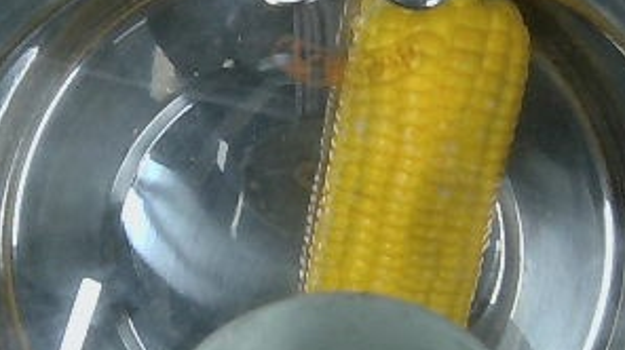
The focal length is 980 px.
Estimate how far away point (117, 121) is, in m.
0.289
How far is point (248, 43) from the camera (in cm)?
28.3
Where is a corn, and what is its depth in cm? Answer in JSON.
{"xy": [433, 76], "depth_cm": 24.7}
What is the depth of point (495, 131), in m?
0.254
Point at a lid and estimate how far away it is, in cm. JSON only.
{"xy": [45, 165], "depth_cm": 27.6}
